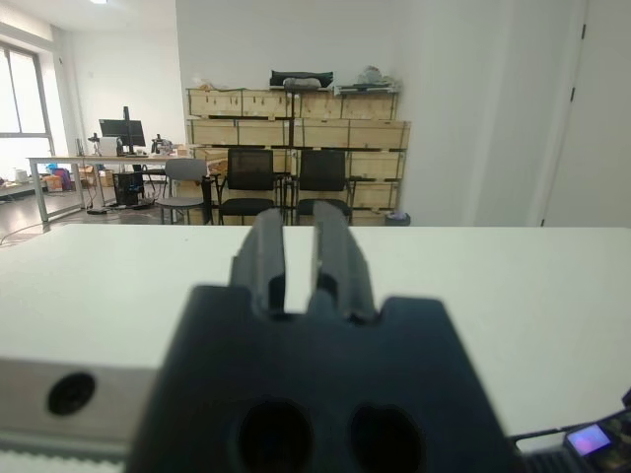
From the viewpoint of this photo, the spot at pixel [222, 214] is 2.54 metres away.
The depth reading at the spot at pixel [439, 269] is 0.47 metres.
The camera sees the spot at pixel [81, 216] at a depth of 3.49 metres.
